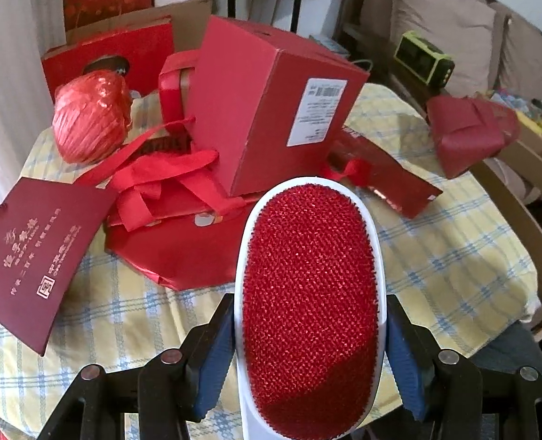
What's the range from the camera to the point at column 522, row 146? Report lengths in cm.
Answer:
59.1
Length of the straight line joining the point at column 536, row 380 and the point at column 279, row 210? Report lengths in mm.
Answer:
102
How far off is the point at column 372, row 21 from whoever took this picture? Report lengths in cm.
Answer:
82.1
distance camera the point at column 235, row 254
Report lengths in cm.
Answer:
21.5
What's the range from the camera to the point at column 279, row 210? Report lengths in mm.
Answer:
105
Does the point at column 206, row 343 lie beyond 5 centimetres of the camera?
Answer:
Yep
